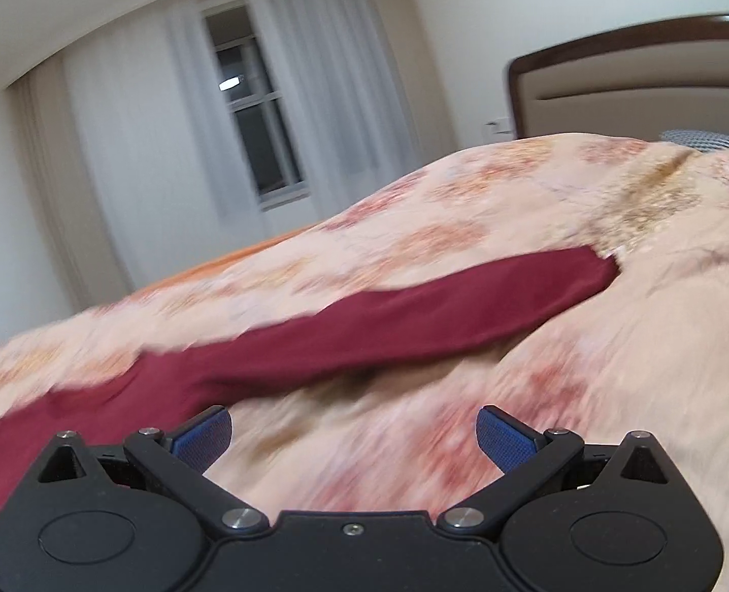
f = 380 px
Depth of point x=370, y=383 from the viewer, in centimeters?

Point x=370, y=383 has a depth from the camera of 31 cm.

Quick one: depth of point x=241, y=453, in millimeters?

Point x=241, y=453 has a depth from the camera of 262 mm.

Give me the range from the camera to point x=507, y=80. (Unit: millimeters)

In this image, the depth of point x=507, y=80 is roughly 1698 mm.

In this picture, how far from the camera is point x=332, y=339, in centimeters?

Point x=332, y=339 appears at a camera distance of 35 cm.

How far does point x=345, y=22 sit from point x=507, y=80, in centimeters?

Point x=507, y=80 and point x=345, y=22 sit about 144 cm from each other.

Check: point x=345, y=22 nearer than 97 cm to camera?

No

